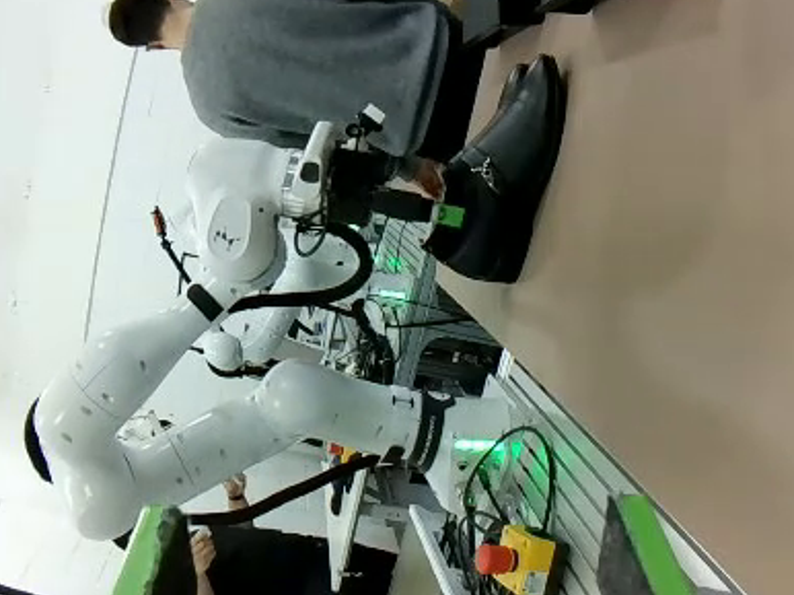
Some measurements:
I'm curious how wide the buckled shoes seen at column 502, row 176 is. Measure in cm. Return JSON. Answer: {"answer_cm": 10.7}
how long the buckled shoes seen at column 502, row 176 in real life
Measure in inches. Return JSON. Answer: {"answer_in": 10.6}
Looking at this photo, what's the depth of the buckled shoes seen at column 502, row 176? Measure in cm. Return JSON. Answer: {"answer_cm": 80.7}
